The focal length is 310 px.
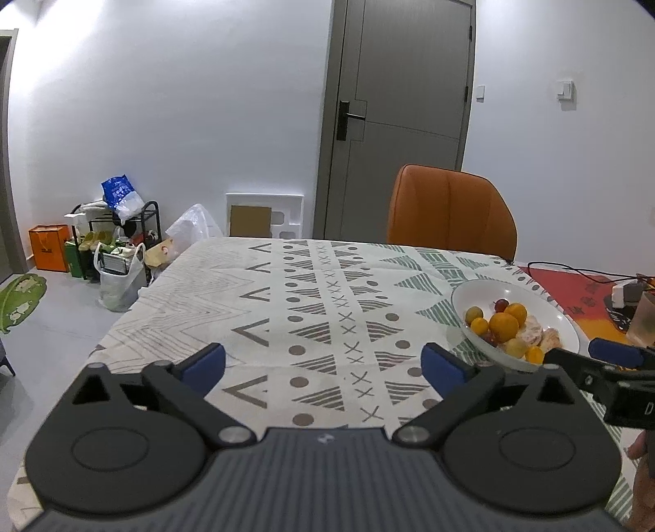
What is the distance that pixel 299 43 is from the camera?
1.341m

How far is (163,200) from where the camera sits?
1.678 m

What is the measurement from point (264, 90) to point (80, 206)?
4.455 feet

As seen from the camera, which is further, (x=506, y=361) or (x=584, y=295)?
(x=584, y=295)

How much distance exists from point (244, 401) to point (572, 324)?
19.23 inches

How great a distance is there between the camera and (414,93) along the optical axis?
4.920 feet

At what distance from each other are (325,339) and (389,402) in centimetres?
10.8

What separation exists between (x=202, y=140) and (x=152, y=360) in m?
1.626

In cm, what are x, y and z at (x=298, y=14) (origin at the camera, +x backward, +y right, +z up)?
(-125.1, -14.9, 145.5)

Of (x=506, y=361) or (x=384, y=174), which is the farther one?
(x=384, y=174)

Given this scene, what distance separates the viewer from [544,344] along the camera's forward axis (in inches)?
12.84

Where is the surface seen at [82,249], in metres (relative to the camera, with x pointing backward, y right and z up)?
(-1.519, -1.585, 0.156)

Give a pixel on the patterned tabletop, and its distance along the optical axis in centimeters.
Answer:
(287, 295), 41.8 centimeters

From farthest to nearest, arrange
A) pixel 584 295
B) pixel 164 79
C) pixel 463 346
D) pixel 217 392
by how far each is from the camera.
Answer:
1. pixel 164 79
2. pixel 584 295
3. pixel 463 346
4. pixel 217 392

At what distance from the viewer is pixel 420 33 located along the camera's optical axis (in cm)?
132.5

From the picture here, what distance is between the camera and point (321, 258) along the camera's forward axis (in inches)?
21.22

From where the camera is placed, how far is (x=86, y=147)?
144.5 centimetres

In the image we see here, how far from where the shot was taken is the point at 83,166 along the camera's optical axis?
1.496 m
